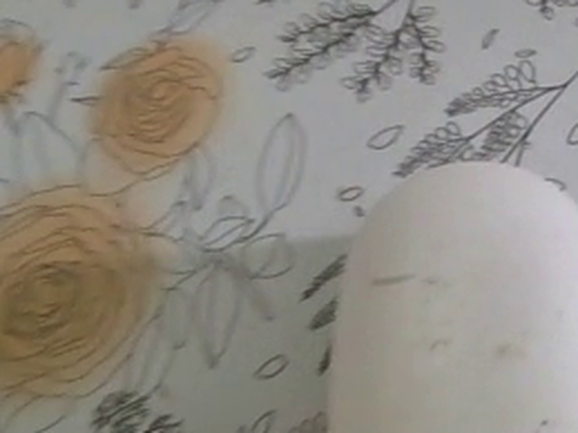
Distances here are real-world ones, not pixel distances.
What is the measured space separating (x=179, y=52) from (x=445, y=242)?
0.272ft

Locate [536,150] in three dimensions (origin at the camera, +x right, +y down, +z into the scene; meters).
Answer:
(0.046, -0.012, 0.157)

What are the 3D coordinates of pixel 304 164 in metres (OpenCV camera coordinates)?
(0.003, -0.010, 0.169)

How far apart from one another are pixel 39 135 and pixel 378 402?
0.099 metres

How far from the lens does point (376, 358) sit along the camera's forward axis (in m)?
0.127

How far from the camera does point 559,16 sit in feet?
0.547

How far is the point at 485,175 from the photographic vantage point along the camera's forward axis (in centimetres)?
13.7

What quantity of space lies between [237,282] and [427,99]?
50 millimetres

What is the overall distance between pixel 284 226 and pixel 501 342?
0.182 feet

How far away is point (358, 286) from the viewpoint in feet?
0.442

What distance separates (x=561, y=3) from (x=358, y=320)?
0.082 m

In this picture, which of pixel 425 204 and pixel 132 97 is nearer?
pixel 425 204

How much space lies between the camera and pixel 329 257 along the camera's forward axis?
0.160 meters

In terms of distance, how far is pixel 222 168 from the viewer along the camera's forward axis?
0.173 metres

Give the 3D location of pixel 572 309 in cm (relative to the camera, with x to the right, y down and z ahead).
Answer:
(4.2, 1.4, 12.5)

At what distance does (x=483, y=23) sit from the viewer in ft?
0.560

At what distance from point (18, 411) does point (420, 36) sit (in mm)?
102

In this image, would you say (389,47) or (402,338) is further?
(389,47)

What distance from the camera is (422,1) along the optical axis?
0.579 feet

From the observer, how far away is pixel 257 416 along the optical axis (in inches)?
6.02
